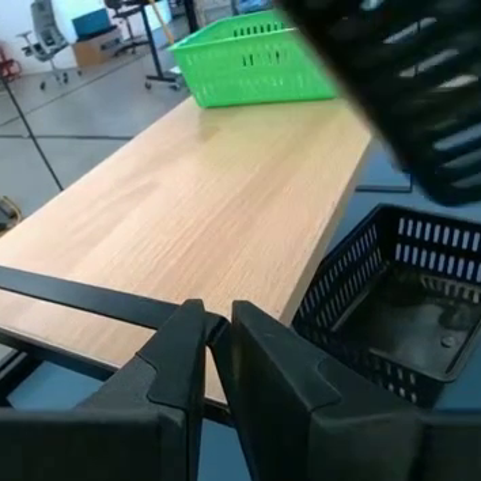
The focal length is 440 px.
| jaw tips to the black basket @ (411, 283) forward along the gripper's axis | 23.9cm |
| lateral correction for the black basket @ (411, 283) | right |
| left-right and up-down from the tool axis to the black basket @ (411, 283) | right: 18.4cm; down: 9.6cm |
